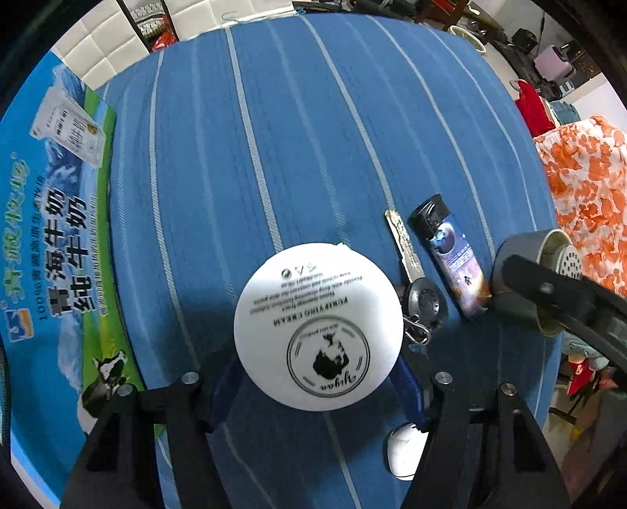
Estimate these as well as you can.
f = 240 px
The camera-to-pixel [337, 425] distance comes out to 13 centimeters.
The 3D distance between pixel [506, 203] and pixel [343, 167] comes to 13 centimeters.
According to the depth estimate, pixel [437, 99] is 14 centimeters from the camera.
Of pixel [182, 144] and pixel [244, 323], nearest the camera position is pixel [244, 323].
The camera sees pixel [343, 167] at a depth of 13 centimeters.
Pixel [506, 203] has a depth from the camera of 14 centimeters.
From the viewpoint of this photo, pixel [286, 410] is 13 centimeters away.
